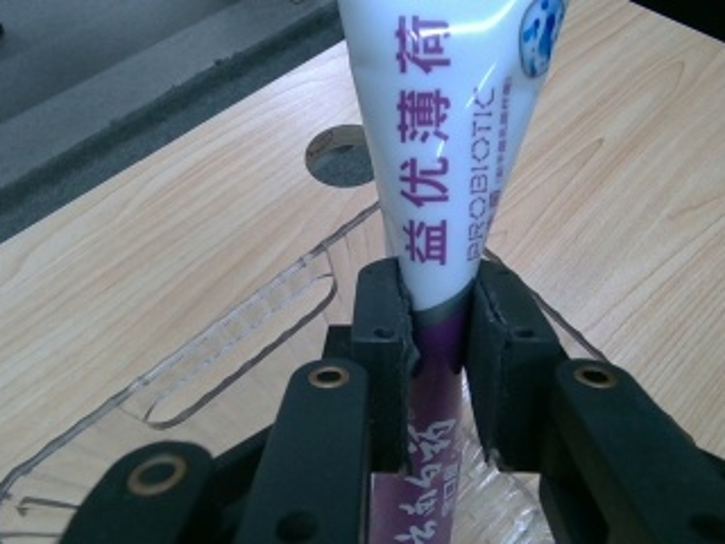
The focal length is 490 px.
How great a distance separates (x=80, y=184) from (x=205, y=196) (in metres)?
1.009

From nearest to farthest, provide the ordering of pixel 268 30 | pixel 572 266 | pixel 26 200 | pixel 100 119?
pixel 572 266 → pixel 26 200 → pixel 100 119 → pixel 268 30

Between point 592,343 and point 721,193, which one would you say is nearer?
point 592,343

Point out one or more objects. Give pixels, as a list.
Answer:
- clear plastic cup (245, 329)

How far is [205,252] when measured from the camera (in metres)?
0.258

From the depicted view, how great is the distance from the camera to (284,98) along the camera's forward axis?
313mm

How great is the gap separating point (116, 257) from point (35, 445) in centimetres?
9.4

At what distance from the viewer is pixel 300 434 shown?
0.060 meters

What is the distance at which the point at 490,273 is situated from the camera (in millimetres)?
96

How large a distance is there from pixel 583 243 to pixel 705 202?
7.4 centimetres

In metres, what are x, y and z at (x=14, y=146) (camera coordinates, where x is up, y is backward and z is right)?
(0.296, -1.184, -0.817)

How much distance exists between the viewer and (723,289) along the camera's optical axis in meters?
0.226

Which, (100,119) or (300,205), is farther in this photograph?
(100,119)

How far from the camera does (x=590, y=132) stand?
0.930 ft

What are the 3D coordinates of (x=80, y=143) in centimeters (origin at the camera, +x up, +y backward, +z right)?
(30.1, -117.9, -66.2)

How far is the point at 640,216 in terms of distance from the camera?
25.0 centimetres

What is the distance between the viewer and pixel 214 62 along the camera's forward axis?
1.307 meters

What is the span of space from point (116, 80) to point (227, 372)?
52.17 inches
